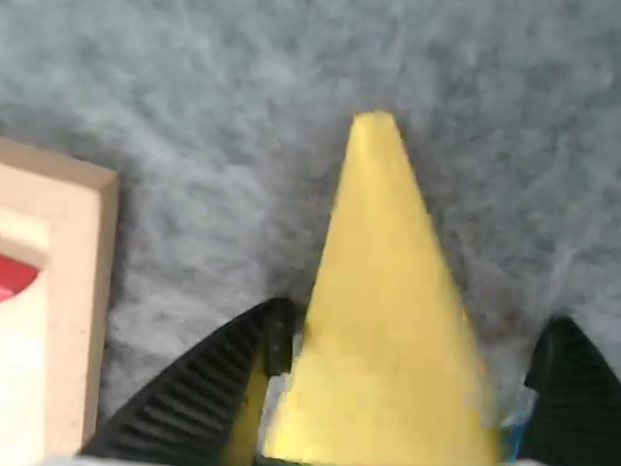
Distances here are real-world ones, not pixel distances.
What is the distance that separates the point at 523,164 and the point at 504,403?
0.216ft

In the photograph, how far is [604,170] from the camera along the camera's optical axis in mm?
95

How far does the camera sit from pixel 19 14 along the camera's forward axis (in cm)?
9.0

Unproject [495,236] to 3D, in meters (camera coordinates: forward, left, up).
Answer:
(0.104, -0.038, -0.001)

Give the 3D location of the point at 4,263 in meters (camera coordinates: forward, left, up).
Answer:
(0.112, 0.067, -0.007)

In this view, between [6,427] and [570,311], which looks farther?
[6,427]

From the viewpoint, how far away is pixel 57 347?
0.380 feet

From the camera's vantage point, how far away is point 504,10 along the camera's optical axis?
0.269 feet

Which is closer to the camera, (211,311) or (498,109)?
(498,109)

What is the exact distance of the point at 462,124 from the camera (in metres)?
0.092

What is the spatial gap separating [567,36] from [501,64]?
0.011m

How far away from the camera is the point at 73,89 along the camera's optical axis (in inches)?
3.76

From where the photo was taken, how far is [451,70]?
0.088m

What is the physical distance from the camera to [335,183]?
10.1 centimetres

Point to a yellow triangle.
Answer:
(393,332)

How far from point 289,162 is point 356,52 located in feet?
0.079

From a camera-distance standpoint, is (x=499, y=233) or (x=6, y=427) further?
(x=6, y=427)

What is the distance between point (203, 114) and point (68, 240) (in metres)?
0.037
